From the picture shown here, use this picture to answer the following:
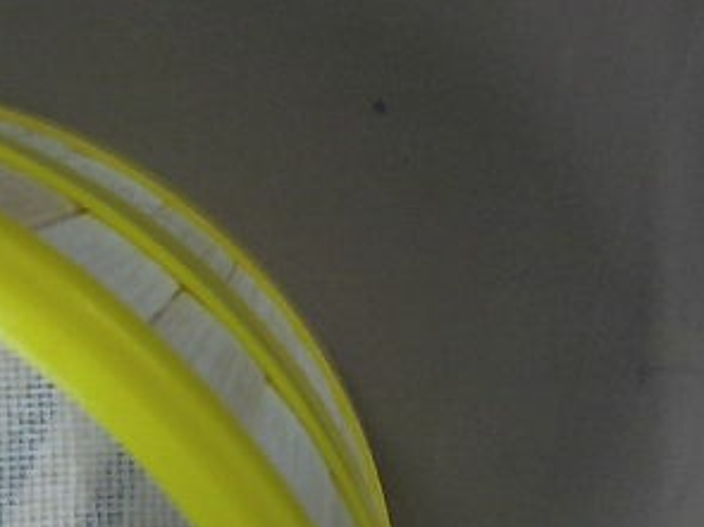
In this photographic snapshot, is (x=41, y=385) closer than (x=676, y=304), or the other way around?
(x=41, y=385)

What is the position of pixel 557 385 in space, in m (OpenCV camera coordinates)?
(0.044, 0.026, 0.237)

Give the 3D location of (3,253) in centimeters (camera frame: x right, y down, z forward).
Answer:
(-3.2, -0.1, 10.1)

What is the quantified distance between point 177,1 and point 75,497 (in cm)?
11.7

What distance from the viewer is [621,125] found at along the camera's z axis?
0.757 ft

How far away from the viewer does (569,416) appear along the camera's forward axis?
9.36 inches

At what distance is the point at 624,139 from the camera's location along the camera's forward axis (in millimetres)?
231

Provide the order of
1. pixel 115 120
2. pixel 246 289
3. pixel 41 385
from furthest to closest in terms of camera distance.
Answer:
1. pixel 115 120
2. pixel 246 289
3. pixel 41 385

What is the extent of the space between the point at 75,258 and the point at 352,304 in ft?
0.423

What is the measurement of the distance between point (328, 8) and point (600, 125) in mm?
60

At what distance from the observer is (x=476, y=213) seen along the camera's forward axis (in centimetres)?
23.2

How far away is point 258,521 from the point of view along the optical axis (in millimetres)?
106

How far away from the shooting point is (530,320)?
0.771 ft

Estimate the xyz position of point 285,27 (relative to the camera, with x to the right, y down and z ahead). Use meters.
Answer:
(-0.013, -0.047, 0.226)

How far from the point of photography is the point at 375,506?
0.218 metres

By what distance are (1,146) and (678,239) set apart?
14.2 cm

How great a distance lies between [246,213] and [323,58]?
3.5cm

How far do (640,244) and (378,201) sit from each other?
5.6cm

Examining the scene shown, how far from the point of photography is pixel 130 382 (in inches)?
4.02

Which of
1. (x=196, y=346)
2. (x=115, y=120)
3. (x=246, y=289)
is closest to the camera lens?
(x=196, y=346)

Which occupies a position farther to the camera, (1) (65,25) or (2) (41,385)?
(1) (65,25)

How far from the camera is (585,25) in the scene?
228 millimetres

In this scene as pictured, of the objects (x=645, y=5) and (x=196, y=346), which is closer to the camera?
(x=196, y=346)
